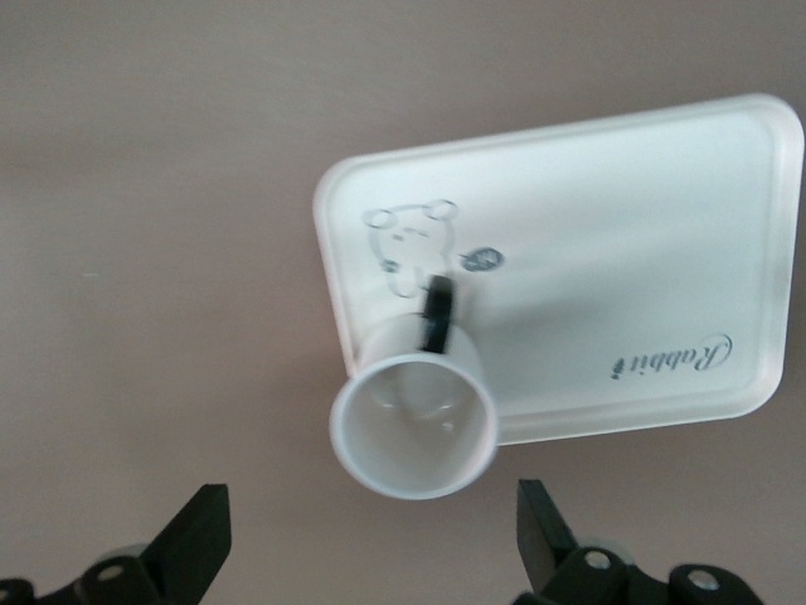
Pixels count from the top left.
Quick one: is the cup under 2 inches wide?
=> no
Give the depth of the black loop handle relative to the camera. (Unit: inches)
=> 12.8 inches
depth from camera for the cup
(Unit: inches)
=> 14.5 inches
